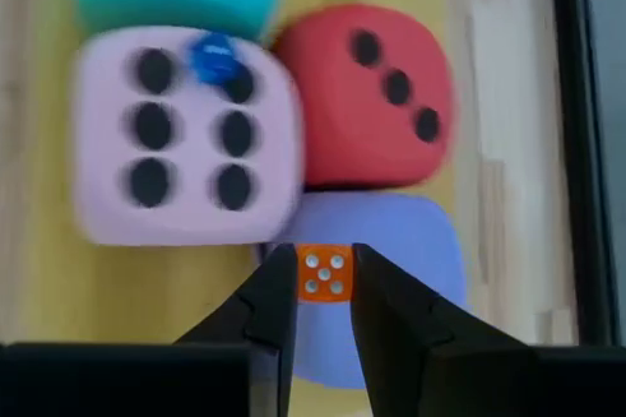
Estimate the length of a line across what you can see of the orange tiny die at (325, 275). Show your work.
Real size ≈ 1.4 cm
Opposite edges: (325, 245), (325, 301)
Size in the image = 301 − 245 = 56 px
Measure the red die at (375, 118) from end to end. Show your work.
Real size ≈ 8.2 cm
Opposite edges: (348, 5), (392, 185)
Size in the image = √((392 − 348)² + (185 − 5)²) = 185 px
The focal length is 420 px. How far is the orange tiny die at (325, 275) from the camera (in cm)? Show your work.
Distance = focal length × real size / size in the image = 420 × 1.4 / 56 = 10.5 cm
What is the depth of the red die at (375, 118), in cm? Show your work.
Distance = focal length × real size / size in the image = 420 × 8.2 / 185 = 18.6 cm
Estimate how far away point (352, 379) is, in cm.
17.0
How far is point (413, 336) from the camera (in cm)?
6.3
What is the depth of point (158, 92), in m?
0.146
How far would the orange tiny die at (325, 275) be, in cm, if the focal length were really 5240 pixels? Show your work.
Distance = focal length × real size / size in the image = 5240 × 1.4 / 56 = 131.0 cm
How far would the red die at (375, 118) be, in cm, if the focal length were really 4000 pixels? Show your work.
Distance = focal length × real size / size in the image = 4000 × 8.2 / 185 = 177.3 cm
